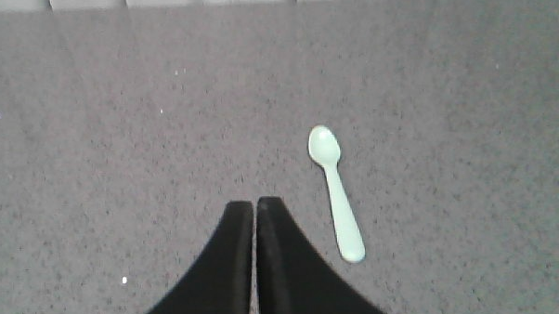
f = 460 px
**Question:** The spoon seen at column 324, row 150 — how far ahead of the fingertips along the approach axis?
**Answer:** I'd say 33.1 centimetres.

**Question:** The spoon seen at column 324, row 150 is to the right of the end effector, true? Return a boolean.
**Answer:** true

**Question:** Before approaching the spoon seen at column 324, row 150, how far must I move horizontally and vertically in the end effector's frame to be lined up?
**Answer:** Move the gripper 8.2 centimetres right and 14.1 centimetres down.

